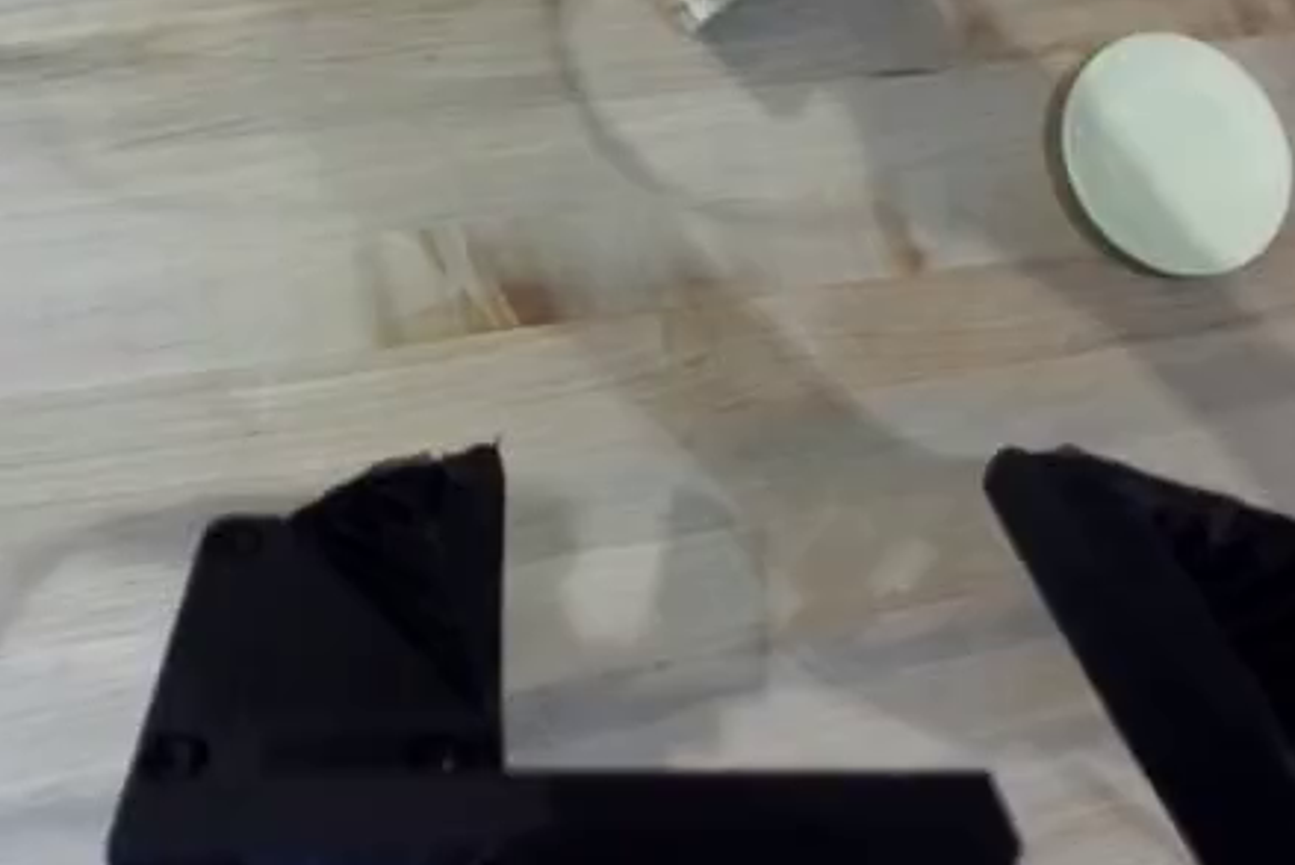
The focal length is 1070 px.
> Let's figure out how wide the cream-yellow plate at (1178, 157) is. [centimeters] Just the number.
11.4
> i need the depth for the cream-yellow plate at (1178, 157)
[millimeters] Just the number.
485
